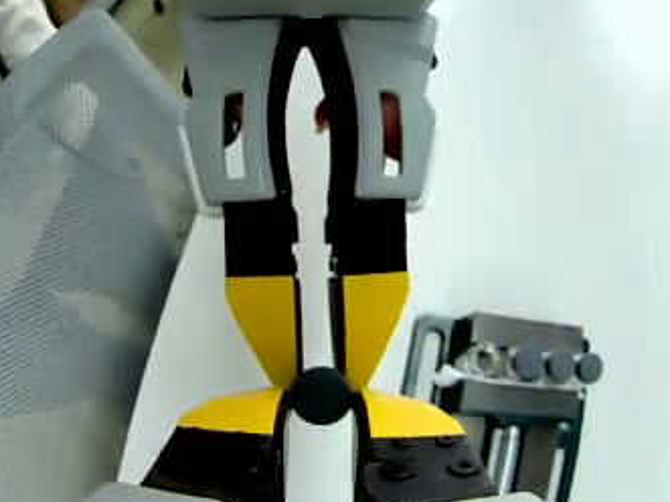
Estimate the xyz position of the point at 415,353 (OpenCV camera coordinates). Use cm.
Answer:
(5.5, 7.0, 28.4)

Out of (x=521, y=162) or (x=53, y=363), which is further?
(x=521, y=162)

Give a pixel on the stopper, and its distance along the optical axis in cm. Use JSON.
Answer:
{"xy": [316, 397], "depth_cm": 12.2}

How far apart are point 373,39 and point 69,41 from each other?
0.711 feet

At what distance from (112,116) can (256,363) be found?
20.7 centimetres

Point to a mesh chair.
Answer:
(5, 280)

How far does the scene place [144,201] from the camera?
31.6 centimetres

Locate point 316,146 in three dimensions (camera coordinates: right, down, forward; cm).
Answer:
(-1.5, -8.6, 34.6)

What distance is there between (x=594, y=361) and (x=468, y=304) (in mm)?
105

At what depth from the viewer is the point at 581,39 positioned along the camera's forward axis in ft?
1.349

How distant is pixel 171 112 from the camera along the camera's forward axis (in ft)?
1.000

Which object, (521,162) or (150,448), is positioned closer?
(150,448)

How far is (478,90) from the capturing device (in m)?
0.374

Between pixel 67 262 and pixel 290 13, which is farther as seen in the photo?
pixel 67 262

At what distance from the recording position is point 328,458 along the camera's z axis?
0.263 m

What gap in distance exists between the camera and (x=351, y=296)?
0.424 feet

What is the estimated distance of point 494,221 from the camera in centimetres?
32.5

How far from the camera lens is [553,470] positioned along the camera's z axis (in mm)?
251

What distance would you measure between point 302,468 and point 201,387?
8.7cm
